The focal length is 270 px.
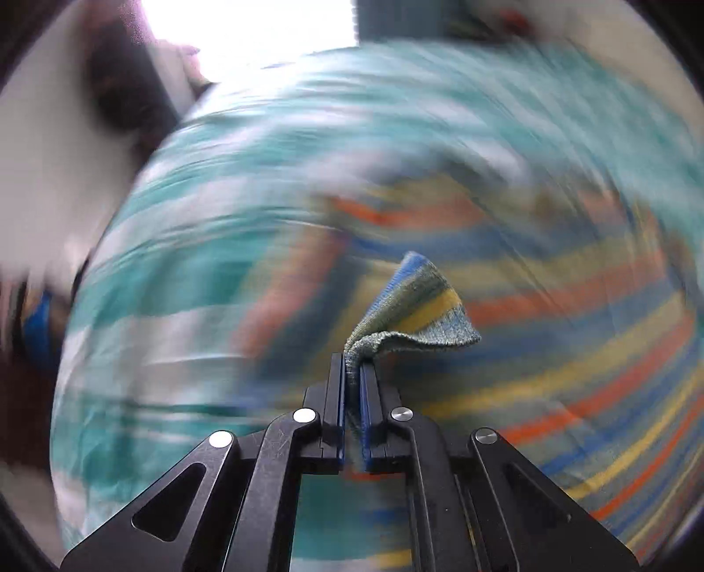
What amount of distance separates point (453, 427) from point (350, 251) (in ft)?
0.435

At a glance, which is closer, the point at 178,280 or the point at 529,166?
the point at 178,280

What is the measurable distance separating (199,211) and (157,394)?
0.187 meters

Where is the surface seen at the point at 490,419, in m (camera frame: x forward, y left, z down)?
(0.118, -0.074, 0.066)

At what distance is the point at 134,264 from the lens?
0.733 ft

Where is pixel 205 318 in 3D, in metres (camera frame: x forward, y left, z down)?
(0.178, 0.105, 0.018)

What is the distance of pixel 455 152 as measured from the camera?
253 millimetres

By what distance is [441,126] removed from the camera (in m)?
0.337

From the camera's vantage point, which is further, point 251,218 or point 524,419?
point 251,218

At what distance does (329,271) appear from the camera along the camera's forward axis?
0.184m

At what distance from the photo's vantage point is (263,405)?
0.140m

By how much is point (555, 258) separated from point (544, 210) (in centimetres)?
6.0

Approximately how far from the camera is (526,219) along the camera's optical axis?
191 mm

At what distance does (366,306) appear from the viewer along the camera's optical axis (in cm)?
16.6

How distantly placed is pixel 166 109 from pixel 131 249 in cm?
193.3

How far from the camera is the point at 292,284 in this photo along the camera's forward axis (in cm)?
18.2

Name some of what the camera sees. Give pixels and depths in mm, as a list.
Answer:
- blurred sweater (572, 308): 144 mm

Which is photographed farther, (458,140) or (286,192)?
(458,140)
